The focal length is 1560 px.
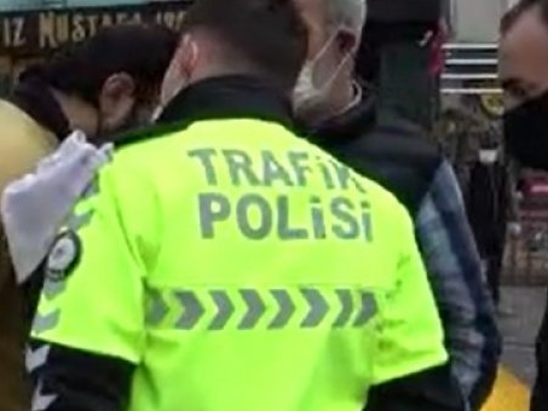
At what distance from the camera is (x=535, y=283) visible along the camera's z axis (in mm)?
15979

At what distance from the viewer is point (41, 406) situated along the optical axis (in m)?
2.01

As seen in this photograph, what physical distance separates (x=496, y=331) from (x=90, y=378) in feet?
3.80

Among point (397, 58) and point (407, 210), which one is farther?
point (397, 58)

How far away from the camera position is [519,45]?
2.67m

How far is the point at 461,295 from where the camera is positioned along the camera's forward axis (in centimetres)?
288

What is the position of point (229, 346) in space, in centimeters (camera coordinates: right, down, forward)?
(-6, 19, 206)

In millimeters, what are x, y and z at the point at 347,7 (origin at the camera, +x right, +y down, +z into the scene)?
(126, -341, 2715)

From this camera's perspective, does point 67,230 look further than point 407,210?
No

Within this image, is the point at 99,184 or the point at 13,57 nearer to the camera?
the point at 99,184

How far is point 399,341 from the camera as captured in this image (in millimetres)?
2290

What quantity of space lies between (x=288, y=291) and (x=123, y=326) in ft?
0.78

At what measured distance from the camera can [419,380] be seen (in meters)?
2.32

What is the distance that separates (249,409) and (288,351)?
0.31ft

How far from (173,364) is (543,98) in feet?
3.08

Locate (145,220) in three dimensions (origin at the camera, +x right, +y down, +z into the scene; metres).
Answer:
(-0.17, 0.02, 2.03)

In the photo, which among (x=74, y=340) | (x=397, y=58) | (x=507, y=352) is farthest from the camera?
(x=397, y=58)

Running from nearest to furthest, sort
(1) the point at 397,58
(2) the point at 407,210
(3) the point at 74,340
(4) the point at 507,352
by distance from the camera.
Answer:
1. (3) the point at 74,340
2. (2) the point at 407,210
3. (4) the point at 507,352
4. (1) the point at 397,58

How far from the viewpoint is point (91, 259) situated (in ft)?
6.58

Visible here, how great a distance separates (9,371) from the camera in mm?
2544

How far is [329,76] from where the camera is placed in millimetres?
2731

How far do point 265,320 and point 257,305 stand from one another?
1.0 inches

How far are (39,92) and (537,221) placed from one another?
15.3 meters
